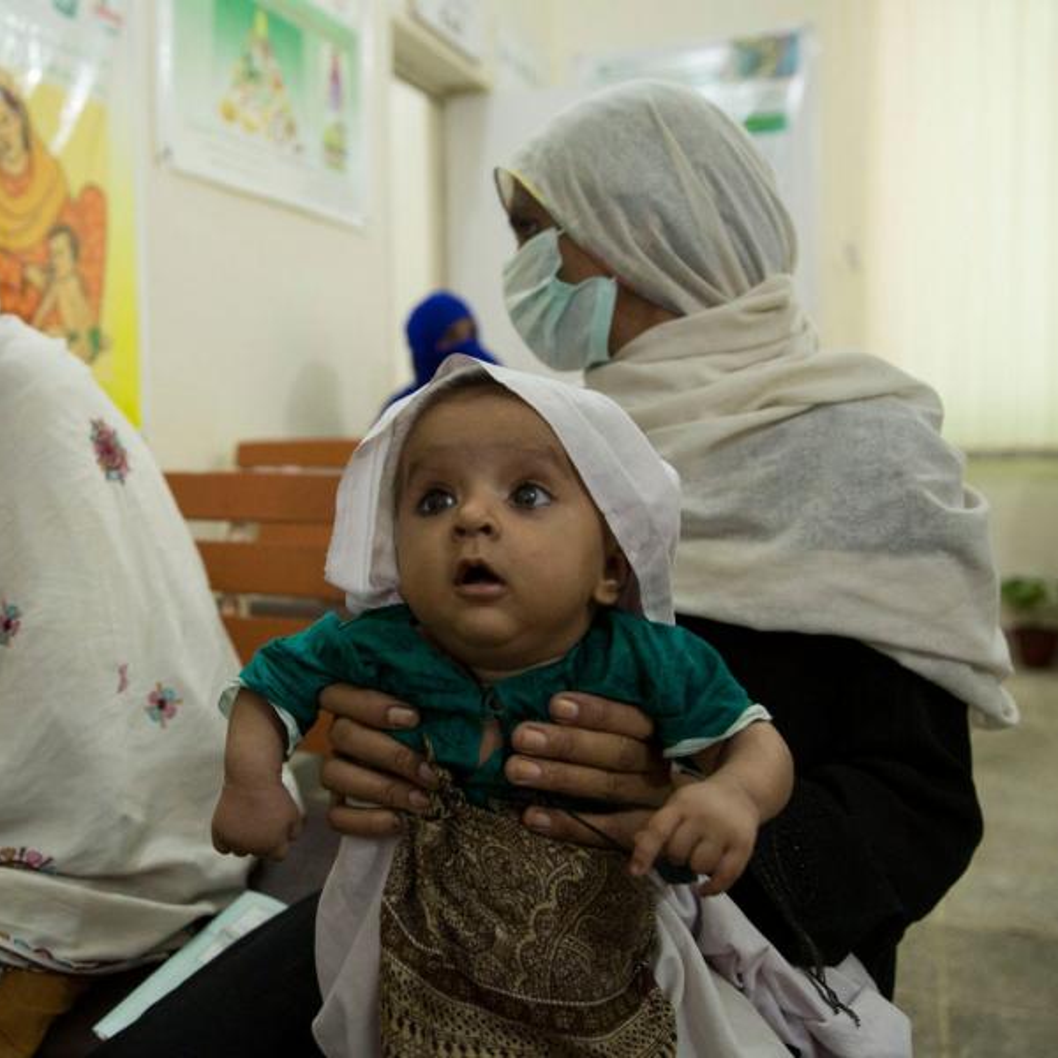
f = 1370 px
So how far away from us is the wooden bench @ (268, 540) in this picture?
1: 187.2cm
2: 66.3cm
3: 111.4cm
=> 1
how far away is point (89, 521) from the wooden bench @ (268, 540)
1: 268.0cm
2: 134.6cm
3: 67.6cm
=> 3
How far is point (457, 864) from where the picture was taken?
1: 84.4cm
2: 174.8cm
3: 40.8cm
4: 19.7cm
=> 1
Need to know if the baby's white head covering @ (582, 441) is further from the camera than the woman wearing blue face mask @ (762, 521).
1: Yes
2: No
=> 2
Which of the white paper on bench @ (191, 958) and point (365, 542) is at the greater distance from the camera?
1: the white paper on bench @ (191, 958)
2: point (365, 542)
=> 1
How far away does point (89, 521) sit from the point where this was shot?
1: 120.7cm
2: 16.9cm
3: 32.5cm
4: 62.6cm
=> 1
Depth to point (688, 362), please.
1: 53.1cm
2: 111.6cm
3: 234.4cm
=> 2
